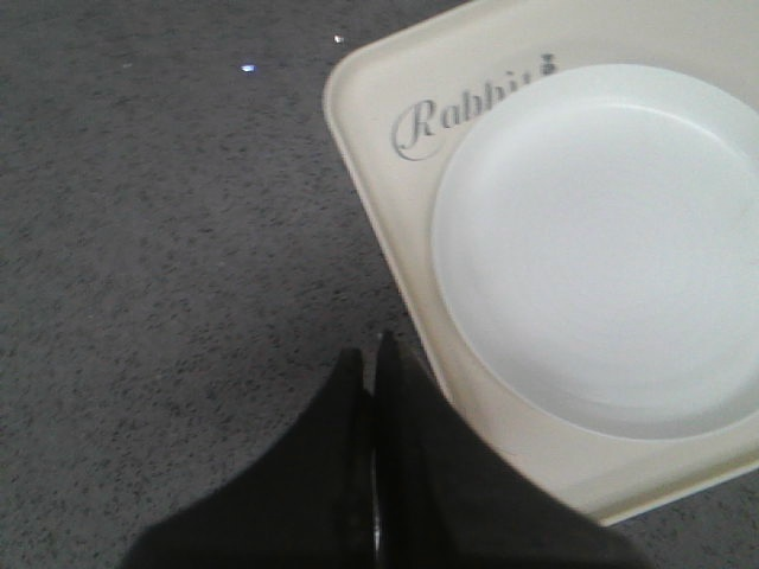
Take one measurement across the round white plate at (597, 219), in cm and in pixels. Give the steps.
True size ≈ 18.1 cm
Edge pixels: (595, 66), (595, 430)
Size in the image = 430 - 66 = 364 px
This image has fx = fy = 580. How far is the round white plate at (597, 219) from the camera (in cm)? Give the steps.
Distance from the camera = focal length * true size / size in the image = 580 * 18.1 / 364 = 28.8 cm
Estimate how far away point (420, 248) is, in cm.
30.9
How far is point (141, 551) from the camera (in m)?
0.054
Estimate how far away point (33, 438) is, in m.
0.305
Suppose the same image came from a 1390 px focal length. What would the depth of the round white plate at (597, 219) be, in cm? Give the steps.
Distance from the camera = focal length * true size / size in the image = 1390 * 18.1 / 364 = 69.1 cm
